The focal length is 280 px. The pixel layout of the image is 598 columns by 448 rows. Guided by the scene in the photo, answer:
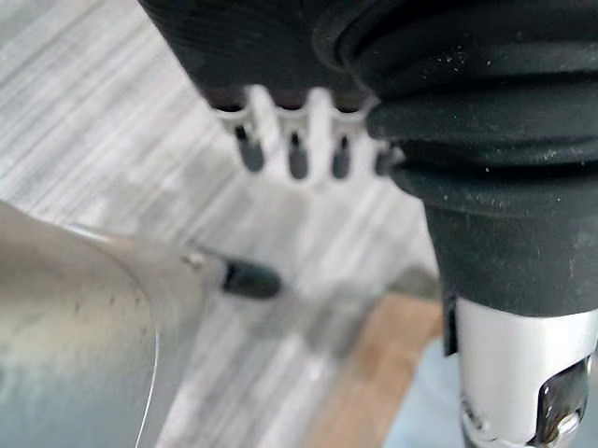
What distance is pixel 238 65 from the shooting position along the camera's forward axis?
8.8 centimetres

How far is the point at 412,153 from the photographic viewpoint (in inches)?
2.97

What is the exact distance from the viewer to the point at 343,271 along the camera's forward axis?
1.940 feet

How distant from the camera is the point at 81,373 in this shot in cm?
10.5

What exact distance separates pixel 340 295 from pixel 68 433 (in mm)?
513

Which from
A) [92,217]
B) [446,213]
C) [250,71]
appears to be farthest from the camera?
[92,217]

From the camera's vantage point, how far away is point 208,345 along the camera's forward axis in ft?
1.632

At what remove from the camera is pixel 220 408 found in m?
0.501

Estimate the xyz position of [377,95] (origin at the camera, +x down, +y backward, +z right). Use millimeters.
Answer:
(-35, -72, 17)

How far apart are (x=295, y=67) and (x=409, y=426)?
0.448 meters

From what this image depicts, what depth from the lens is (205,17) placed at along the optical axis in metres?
0.070

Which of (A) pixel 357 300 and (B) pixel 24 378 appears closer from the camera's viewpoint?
(B) pixel 24 378

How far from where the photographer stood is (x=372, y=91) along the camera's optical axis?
0.073 m

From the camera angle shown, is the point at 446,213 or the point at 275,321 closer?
the point at 446,213

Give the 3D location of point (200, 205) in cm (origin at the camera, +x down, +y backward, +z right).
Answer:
(-4.8, -50.5, -19.3)

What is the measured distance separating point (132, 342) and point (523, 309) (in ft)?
0.501

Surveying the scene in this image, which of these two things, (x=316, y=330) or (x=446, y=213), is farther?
(x=316, y=330)

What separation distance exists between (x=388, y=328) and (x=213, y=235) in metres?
0.359

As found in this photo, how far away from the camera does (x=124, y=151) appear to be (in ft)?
1.558

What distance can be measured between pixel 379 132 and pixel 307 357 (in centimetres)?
55.6

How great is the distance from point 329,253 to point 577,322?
519 mm

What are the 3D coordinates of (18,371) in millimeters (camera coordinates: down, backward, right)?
(42, -86, -89)

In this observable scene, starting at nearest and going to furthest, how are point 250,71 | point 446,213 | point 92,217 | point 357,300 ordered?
point 446,213
point 250,71
point 92,217
point 357,300
